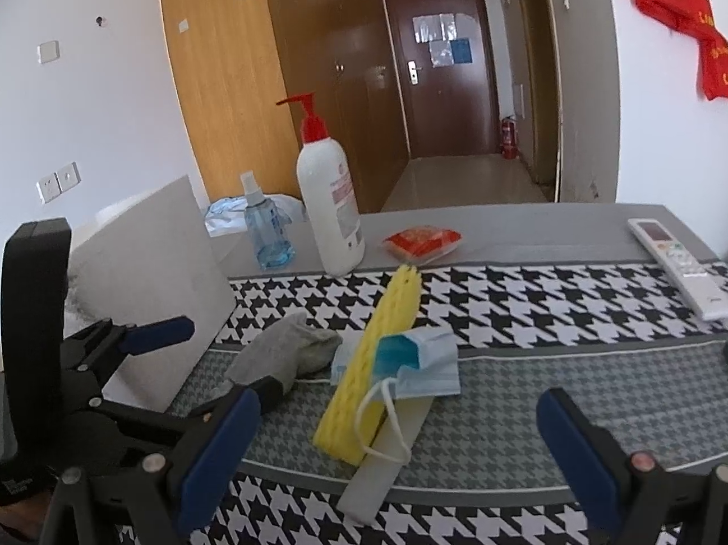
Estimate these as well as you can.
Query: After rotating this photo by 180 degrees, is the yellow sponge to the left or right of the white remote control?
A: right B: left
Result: A
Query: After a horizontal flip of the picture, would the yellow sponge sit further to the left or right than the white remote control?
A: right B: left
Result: A
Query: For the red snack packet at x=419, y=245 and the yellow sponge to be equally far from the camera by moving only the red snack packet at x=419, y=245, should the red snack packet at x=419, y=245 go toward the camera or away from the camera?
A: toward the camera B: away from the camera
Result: A
